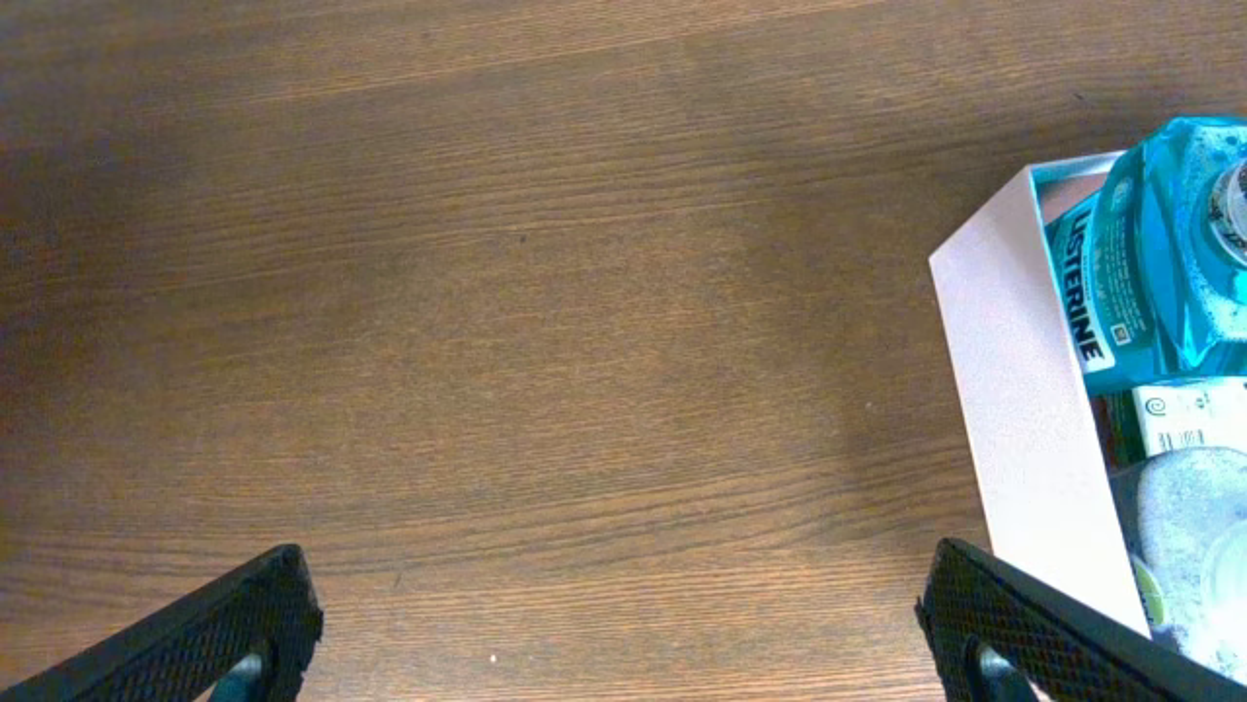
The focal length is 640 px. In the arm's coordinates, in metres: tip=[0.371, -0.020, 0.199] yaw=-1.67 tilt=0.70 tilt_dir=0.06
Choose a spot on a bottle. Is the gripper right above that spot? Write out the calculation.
Bottle: pixel (1150, 242)
Going straight down, the gripper lands at: (678, 526)
Error right in the image ≈ 0.141 m
Error up in the image ≈ 0.084 m
Image right, in the arm's axes = (cos(yaw), sin(yaw)) = (cos(-1.67), sin(-1.67)) = (-0.099, -0.995)
Image up, in the arm's axes = (-sin(yaw), cos(yaw)) = (0.995, -0.099)
Move = error right × image right + error up × image up = 0.141 × (-0.099, -0.995) + 0.084 × (0.995, -0.099) = (0.070, -0.149) m
Target = tip + move = (0.371, -0.020) + (0.070, -0.149) = (0.441, -0.169) m
Distance to move = √(0.070² + (-0.149)²) = 0.165 m
Lined up (within 0.02 m)? 0.165 ≥ 0.02, so no
